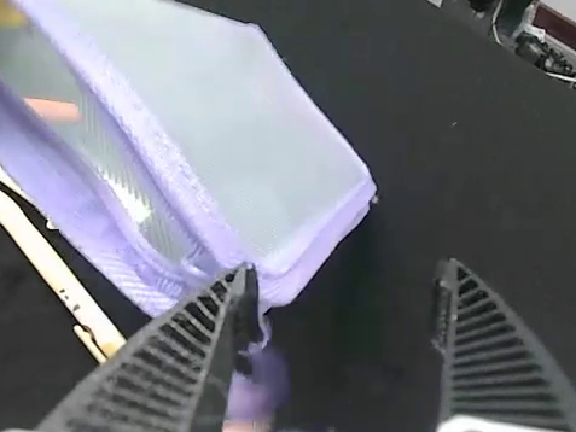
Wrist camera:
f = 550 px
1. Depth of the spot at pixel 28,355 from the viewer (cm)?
About 25.6 centimetres.
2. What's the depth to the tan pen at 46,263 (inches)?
About 10.7 inches.
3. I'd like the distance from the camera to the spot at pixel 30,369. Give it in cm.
About 25.4 centimetres.
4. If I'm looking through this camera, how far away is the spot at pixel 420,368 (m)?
About 0.297 metres.
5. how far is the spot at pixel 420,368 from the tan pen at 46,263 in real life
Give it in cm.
About 19.9 centimetres.
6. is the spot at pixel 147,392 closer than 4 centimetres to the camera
Nope.
